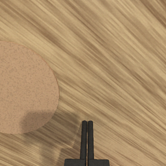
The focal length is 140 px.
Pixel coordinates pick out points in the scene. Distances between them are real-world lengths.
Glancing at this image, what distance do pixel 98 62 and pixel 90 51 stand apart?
12mm

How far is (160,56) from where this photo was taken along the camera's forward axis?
12.3cm

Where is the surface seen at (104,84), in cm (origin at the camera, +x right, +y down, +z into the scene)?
(2.0, 0.1, 13.1)

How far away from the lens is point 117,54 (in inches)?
4.79

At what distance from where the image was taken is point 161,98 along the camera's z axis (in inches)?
5.44

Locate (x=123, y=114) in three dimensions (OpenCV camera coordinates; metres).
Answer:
(0.043, 0.033, 0.143)

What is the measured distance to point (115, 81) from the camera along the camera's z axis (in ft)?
0.428

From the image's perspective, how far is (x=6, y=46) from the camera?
0.114 meters

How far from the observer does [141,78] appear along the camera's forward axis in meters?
0.130

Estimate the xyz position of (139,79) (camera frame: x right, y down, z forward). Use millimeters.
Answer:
(55, -4, 130)

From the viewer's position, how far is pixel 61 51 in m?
0.120

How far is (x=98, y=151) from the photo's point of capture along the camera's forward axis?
0.525ft

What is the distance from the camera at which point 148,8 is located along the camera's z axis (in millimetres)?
110
